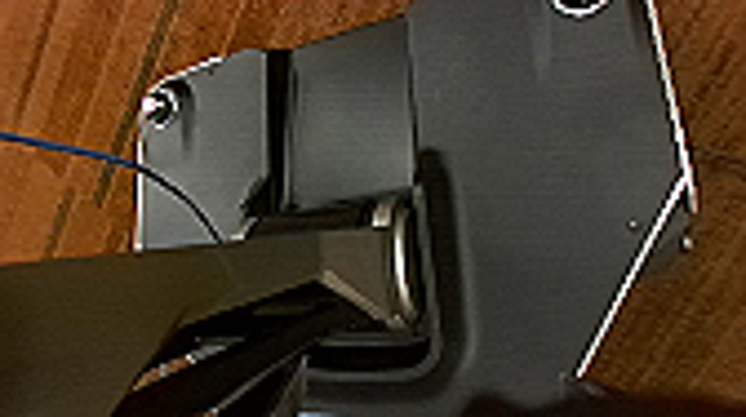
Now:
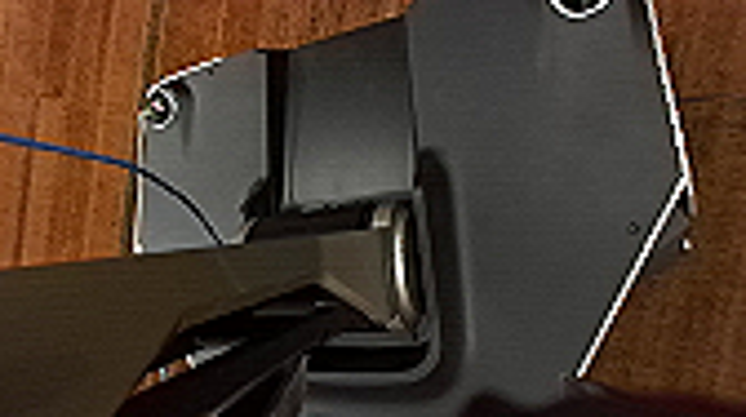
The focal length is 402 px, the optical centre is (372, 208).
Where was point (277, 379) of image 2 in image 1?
on the gripper
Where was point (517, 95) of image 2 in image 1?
[531, 146]
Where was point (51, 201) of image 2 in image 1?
[63, 81]
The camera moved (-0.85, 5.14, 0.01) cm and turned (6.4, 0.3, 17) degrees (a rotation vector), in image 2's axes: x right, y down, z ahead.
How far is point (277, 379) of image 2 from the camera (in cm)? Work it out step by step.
Match in image 1: it moves with the camera, so can't triangulate
Depth by eye: about 18.3 cm
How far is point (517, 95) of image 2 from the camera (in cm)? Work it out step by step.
Match in image 1: (531, 146)
Lens distortion: small
Without the rotation = (531, 146) rotated by (-6.4, -0.3, -17) degrees = (508, 148)
Parallax in y = 148 - 95 = 53 px
Pixels from centre = 148 - 208 = -60 px
Depth = (focal length * move down - pixels from centre * move ahead) / parallax = (402 * 5.14 - (-60) * 0.01) / 53 = (2066.28 - (-0.6)) / 53 = 2066.88 / 53 = 39.0 cm
